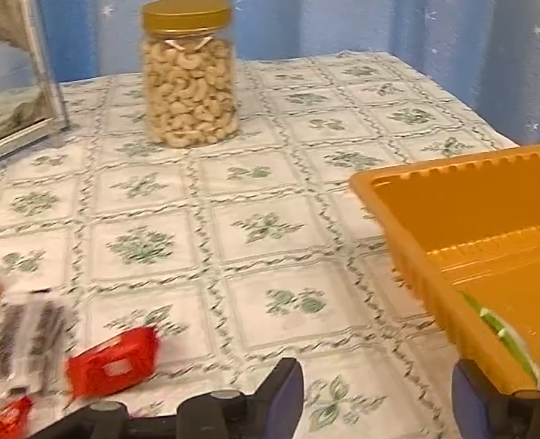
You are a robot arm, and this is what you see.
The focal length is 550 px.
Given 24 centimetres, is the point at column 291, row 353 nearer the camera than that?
no

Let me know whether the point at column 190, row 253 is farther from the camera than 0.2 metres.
yes

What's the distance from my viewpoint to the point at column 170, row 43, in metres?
0.51 metres

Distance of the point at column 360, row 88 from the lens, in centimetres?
68 centimetres

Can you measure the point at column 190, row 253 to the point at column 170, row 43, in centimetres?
22 centimetres

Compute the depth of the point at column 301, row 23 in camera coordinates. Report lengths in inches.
33 inches

